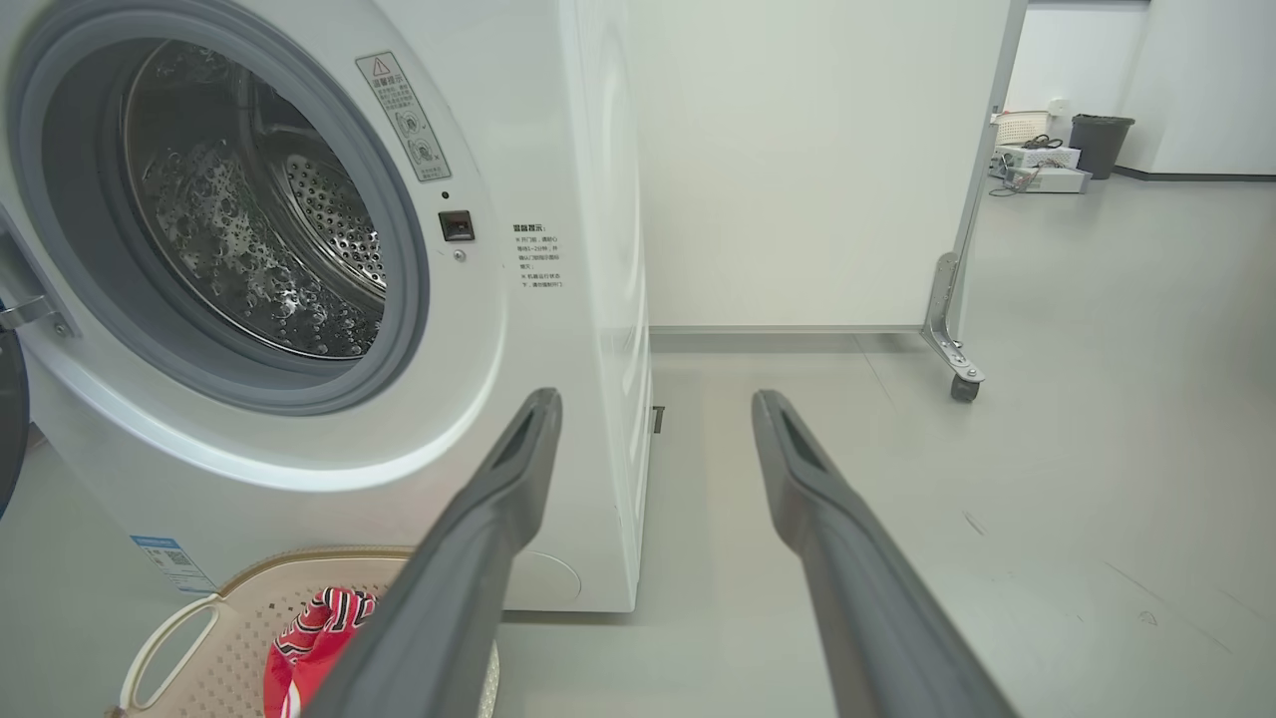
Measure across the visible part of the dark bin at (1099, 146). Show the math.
Real size ≈ 23.5 cm
Edge pixels: (1069, 142), (1120, 149)
Size in pixels = √((1120 − 1069)² + (149 − 142)²) = 51 px
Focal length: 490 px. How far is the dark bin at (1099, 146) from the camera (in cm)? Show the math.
Depth = focal length × real size / size in pixels = 490 × 23.5 / 51 = 225.8 cm
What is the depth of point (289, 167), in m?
0.552
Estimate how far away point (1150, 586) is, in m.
0.506
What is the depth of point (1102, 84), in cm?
246.3
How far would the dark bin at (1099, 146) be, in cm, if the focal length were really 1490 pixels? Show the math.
Depth = focal length × real size / size in pixels = 1490 × 23.5 / 51 = 686.6 cm
